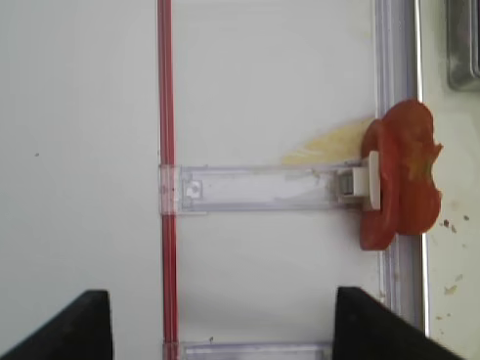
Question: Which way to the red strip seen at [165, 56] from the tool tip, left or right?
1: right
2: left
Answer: 2: left

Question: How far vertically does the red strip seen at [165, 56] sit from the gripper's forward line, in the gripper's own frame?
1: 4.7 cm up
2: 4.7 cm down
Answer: 1: 4.7 cm up

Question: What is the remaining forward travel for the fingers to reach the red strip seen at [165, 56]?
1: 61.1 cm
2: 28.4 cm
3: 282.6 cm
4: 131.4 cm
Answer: 2: 28.4 cm

